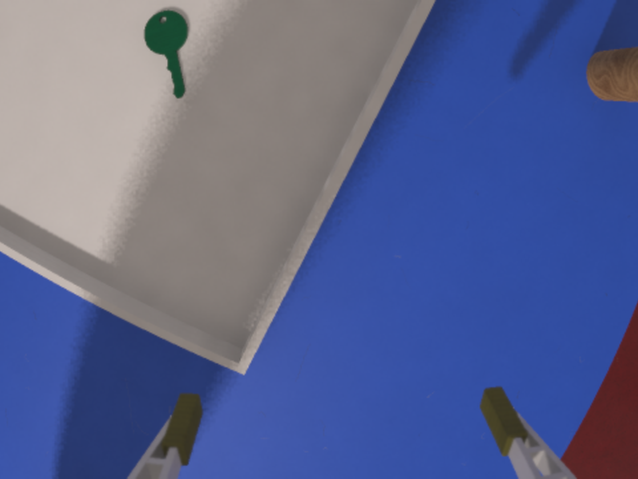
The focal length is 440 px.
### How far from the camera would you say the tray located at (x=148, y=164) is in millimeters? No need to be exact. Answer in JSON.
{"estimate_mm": 223}

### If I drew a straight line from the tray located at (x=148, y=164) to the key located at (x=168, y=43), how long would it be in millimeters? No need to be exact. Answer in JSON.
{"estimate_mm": 65}

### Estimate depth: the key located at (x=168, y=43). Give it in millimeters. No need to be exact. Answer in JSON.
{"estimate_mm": 202}

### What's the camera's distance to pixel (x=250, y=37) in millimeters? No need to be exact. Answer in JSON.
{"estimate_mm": 205}

